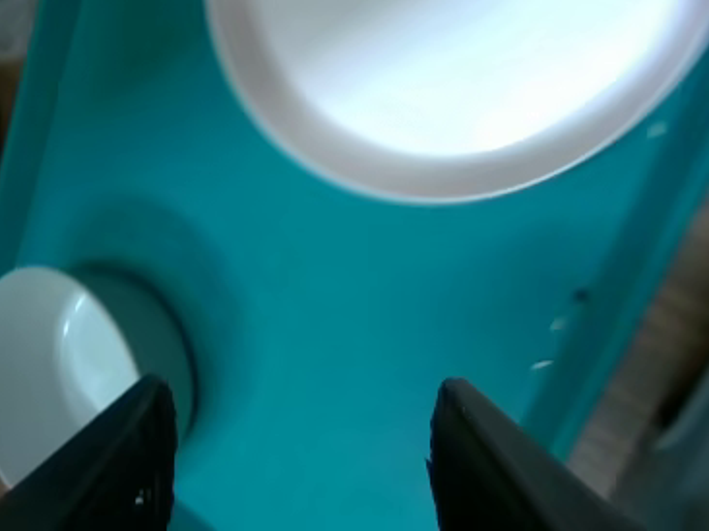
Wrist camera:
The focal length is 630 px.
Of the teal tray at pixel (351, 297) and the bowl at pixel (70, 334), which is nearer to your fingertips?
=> teal tray
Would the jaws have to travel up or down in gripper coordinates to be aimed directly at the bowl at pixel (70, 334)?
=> down
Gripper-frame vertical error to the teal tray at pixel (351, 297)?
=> down: 8.0 cm
